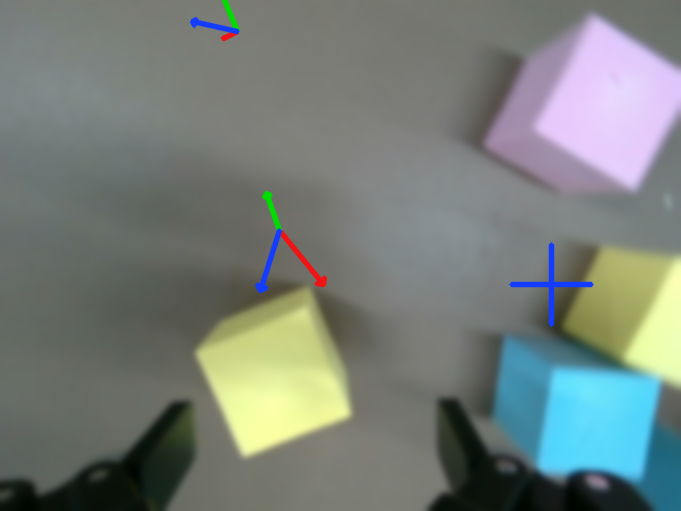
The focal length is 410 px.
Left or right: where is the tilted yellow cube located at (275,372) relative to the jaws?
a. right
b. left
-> b
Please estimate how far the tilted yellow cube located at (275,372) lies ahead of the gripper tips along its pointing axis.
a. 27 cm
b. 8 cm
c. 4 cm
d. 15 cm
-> c
